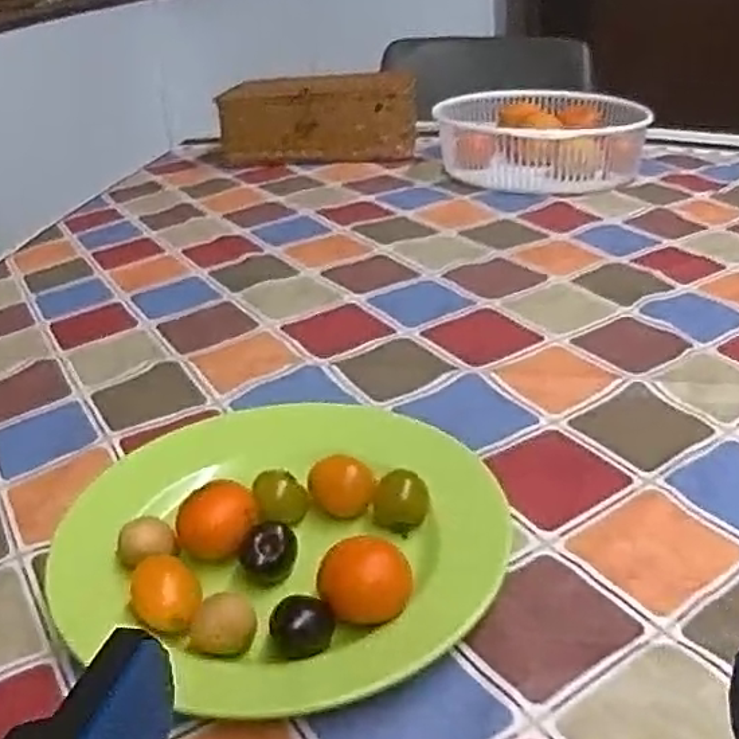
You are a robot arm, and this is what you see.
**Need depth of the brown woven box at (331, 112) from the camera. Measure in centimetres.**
Close to 100.3 cm.

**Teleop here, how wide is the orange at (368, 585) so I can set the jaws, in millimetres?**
Close to 39 mm.

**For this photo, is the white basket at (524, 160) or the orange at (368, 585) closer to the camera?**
The orange is closer to the camera.

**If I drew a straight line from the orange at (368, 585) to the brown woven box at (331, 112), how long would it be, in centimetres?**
I get 81.8 cm.

